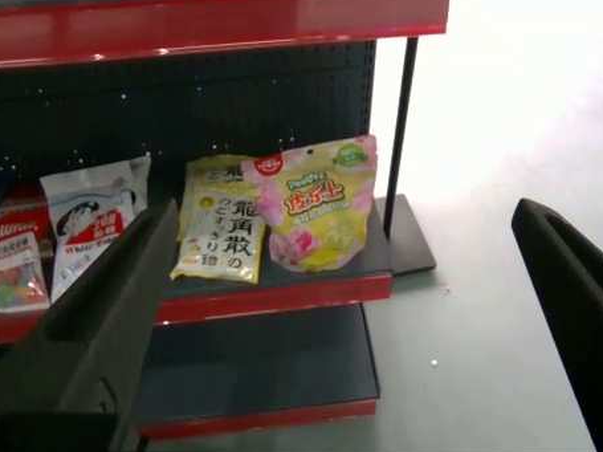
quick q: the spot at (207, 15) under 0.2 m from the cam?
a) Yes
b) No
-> b) No
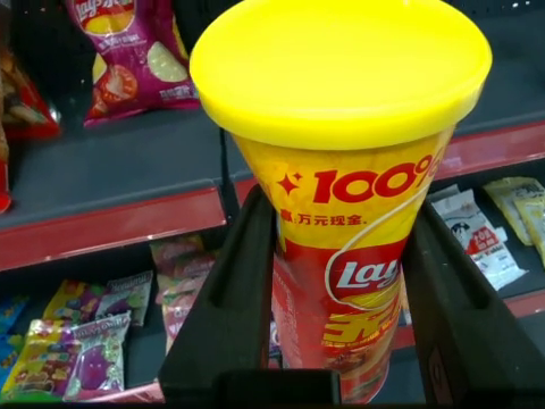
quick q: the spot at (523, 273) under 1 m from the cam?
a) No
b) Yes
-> b) Yes
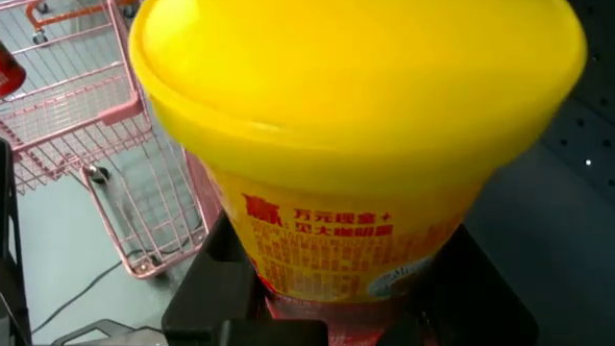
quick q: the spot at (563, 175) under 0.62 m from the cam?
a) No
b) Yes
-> b) Yes
